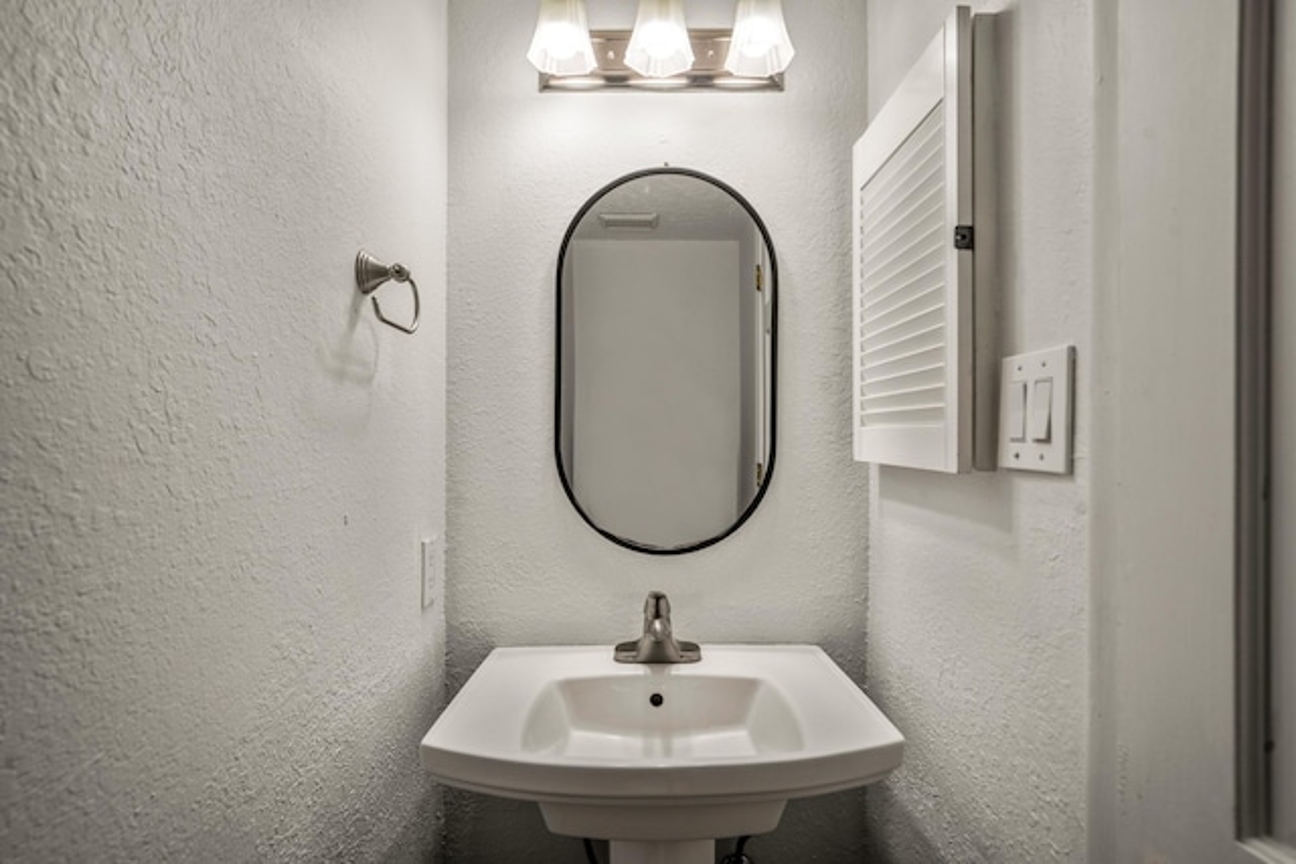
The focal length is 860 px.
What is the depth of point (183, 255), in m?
0.828
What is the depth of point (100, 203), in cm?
74.0
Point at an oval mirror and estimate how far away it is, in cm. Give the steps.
Pixel: (665, 359)
Edges: (665, 553), (669, 168)
Size in pixels = sqrt((669 - 665)^2 + (553 - 168)^2) = 385 px
Actual size ≈ 72.2 cm
Distance = focal length * actual size / size in pixels = 860 * 72.2 / 385 = 161.3 cm
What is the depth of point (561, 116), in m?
1.611
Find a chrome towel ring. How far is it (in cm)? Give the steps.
Pixel: (379, 278)
Edges: (361, 249), (418, 328)
Size in pixels = sqrt((418 - 361)^2 + (328 - 249)^2) = 97 px
Actual size ≈ 13.6 cm
Distance = focal length * actual size / size in pixels = 860 * 13.6 / 97 = 120.6 cm
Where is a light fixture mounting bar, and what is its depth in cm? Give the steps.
Pixel: (689, 79)
Edges: (541, 73), (782, 73)
Size in pixels = 782 - 541 = 241 px
Actual size ≈ 44.9 cm
Distance = focal length * actual size / size in pixels = 860 * 44.9 / 241 = 160.2 cm
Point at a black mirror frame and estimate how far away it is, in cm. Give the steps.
Pixel: (557, 361)
Edges: (659, 551), (667, 166)
Size in pixels = sqrt((667 - 659)^2 + (551 - 166)^2) = 385 px
Actual size ≈ 72.1 cm
Distance = focal length * actual size / size in pixels = 860 * 72.1 / 385 = 161.1 cm
